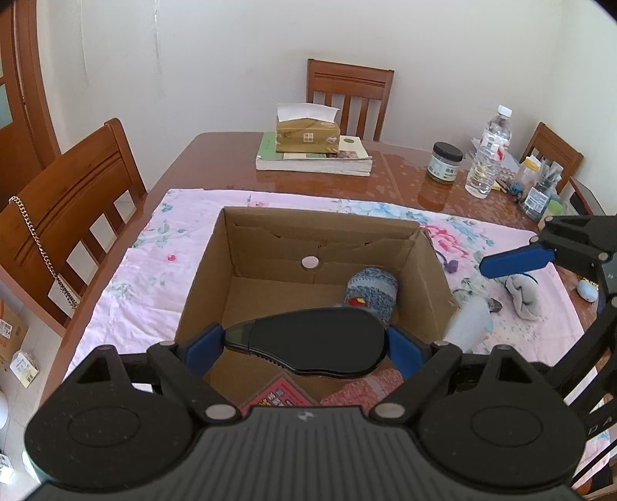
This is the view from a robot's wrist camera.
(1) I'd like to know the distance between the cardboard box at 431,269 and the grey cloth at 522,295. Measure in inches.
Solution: 8.1
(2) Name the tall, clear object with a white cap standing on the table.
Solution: A plastic water bottle
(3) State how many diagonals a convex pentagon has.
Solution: Five diagonals
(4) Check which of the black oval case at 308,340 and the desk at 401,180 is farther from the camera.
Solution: desk
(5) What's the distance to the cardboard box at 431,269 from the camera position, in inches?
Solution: 10.5
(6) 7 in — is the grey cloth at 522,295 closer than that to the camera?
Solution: no
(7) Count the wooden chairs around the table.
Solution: Three chairs
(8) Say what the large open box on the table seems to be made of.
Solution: It seems to be made of brown cardboard.
